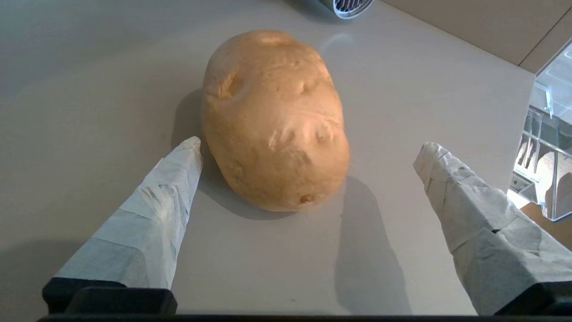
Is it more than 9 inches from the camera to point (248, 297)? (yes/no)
no
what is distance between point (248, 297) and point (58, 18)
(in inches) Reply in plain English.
Around 7.8 inches, point to point.
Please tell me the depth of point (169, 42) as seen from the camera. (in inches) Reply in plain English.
About 7.0 inches from the camera.
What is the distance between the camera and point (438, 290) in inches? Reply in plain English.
That's 4.4 inches.
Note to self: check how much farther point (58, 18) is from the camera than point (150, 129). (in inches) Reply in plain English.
About 1.6 inches.
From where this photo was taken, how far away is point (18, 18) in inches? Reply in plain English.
Somewhere near 6.8 inches.
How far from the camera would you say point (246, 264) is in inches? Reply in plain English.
Maybe 4.1 inches.
